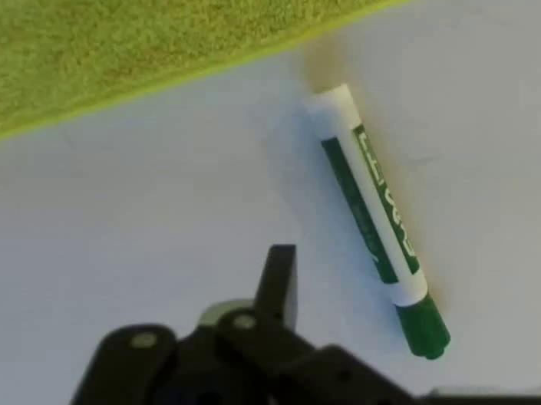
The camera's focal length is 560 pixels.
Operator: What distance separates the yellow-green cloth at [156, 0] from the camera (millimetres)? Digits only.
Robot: 210
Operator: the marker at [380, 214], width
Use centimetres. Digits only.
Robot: 1.7
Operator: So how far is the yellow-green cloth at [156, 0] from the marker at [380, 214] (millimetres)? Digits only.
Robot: 117
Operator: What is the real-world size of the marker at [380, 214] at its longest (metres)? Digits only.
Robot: 0.121
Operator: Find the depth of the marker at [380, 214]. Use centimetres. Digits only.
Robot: 22.3
